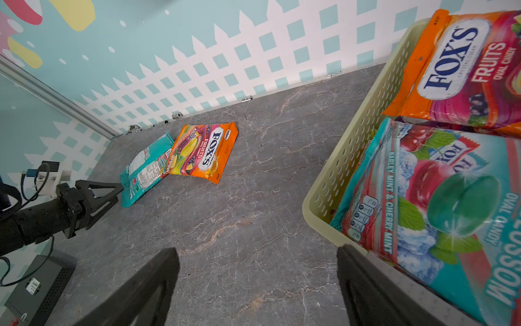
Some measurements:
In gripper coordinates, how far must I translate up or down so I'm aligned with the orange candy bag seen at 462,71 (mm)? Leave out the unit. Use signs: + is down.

-78

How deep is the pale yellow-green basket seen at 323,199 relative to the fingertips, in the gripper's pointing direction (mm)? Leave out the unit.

101

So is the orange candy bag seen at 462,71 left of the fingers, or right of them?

right

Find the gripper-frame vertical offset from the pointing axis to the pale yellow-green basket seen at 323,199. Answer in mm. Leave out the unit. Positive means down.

42

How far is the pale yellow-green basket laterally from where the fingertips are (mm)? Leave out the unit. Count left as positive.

-73

